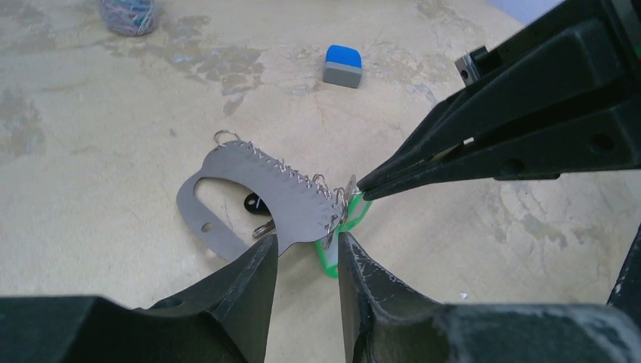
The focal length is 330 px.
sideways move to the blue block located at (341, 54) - right: 0.027 m
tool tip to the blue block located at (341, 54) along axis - 0.285 m
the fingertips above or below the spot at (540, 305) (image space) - above
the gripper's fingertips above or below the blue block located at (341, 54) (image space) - below
